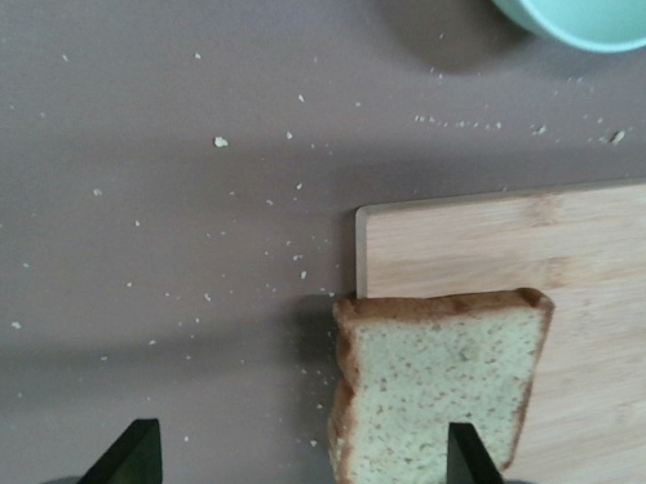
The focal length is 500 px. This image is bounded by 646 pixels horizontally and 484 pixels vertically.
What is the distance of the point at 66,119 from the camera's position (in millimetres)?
206

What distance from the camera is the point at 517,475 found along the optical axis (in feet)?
1.028

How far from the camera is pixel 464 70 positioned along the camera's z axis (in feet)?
0.773

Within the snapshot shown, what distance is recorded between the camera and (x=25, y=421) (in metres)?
0.241

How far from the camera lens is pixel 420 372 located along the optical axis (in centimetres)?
24.7

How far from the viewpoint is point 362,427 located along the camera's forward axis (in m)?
0.250

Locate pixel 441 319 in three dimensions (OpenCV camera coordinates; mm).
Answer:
(58, 38, 241)

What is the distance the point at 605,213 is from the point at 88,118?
256mm

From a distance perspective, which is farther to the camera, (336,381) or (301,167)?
(336,381)

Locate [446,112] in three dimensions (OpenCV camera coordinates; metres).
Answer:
(0.060, -0.062, 0.240)

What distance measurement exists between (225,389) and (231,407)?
0.039ft

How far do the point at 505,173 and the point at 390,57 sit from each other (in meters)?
0.087

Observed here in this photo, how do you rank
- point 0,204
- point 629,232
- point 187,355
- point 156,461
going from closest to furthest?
1. point 156,461
2. point 0,204
3. point 187,355
4. point 629,232

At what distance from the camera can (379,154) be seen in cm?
23.9

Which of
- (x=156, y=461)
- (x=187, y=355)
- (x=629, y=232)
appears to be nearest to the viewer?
(x=156, y=461)

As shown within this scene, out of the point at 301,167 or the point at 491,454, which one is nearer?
the point at 301,167

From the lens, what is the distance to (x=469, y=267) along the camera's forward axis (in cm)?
25.5

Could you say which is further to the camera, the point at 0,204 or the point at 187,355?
the point at 187,355

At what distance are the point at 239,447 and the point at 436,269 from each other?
14.5 cm

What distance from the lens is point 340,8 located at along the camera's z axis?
215 millimetres

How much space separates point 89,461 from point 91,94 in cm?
18.0

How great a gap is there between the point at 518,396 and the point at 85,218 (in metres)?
0.235

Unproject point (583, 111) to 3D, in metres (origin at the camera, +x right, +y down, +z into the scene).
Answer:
(0.137, -0.068, 0.257)
